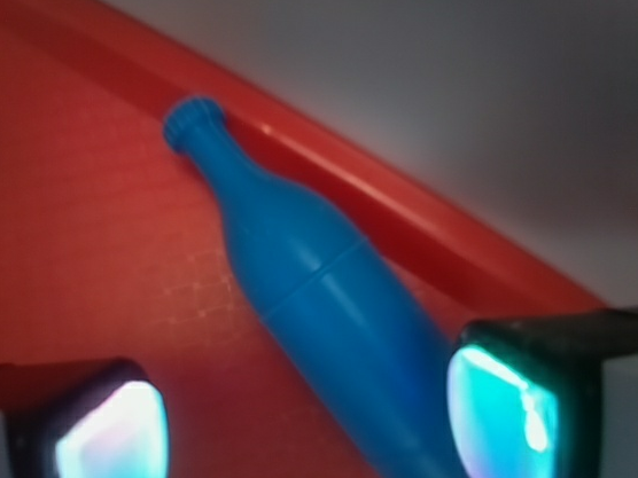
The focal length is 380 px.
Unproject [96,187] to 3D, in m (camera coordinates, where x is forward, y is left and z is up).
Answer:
(0.109, 0.066, 0.016)

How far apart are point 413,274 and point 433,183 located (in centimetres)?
2.8

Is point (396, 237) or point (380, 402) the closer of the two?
point (380, 402)

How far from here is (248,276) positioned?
0.083 meters

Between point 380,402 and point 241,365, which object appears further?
point 241,365

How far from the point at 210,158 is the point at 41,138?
6.3 centimetres

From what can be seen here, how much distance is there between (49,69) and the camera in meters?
0.111

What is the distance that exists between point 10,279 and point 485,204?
0.144 m

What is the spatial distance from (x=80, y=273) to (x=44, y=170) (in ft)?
0.111

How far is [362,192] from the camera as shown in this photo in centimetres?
10.7

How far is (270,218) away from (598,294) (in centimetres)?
10.7

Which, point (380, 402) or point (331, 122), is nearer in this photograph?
point (380, 402)

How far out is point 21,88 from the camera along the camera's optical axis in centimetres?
10.9

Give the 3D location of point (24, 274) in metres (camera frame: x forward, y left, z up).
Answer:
(0.104, 0.087, -0.010)

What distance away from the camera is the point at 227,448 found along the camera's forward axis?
0.105 metres

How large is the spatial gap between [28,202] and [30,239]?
11 mm

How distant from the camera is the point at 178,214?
110 mm

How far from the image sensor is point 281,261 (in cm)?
7.9

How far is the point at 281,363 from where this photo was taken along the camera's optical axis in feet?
0.355

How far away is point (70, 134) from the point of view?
109 millimetres

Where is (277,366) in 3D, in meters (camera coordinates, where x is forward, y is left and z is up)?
(0.108, 0.012, -0.037)
